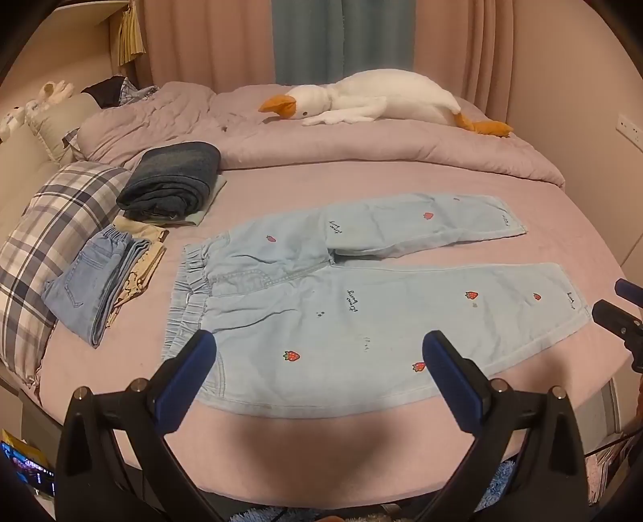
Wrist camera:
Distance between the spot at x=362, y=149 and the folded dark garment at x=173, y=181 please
roughly 0.473m

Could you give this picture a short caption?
Robot grippers reach toward a pair of trousers laid out on a bed.

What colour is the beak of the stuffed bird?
Orange

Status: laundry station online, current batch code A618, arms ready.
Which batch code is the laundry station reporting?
The laundry station is reporting batch code A618.

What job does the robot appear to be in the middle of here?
It seems to be folding clothes on a bed.

